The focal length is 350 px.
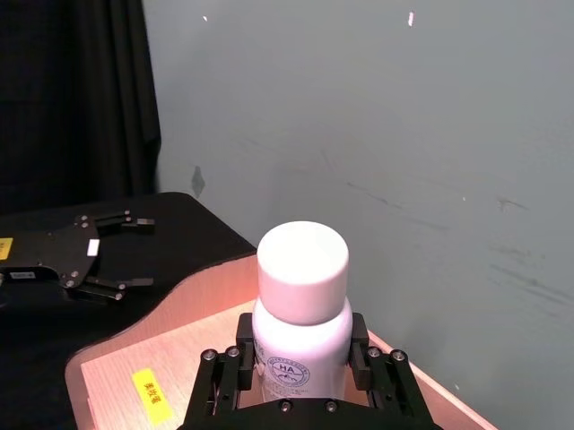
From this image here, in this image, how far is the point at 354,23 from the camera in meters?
0.387

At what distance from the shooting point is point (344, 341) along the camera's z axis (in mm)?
138

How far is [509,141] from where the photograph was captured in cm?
28.8

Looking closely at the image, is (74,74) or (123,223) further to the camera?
(74,74)

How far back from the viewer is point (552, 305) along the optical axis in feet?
0.935

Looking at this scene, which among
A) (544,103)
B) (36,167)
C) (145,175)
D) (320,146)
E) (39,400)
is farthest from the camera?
(145,175)

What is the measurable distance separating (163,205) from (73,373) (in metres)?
0.534

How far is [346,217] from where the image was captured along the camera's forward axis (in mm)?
452

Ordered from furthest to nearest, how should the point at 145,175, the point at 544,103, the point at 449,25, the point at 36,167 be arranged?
the point at 145,175
the point at 36,167
the point at 449,25
the point at 544,103

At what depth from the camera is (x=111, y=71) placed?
85.0 cm

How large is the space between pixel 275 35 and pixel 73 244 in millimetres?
376

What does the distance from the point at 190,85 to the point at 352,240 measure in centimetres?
50.8

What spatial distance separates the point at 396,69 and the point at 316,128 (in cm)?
13.5

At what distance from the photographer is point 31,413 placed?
322 mm

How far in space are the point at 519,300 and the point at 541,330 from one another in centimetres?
2.7

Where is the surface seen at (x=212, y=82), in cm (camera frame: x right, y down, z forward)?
(-13.7, -25.0, 66.5)

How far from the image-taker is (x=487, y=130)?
0.984 feet

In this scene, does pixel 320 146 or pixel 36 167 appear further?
pixel 36 167

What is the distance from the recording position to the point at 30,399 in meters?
0.335

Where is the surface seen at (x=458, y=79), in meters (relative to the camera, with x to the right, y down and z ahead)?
(0.155, -0.121, 0.311)

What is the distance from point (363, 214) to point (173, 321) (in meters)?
0.245

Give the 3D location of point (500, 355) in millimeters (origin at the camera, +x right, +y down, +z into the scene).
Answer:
(201, 131, 326)

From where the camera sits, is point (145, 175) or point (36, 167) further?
point (145, 175)
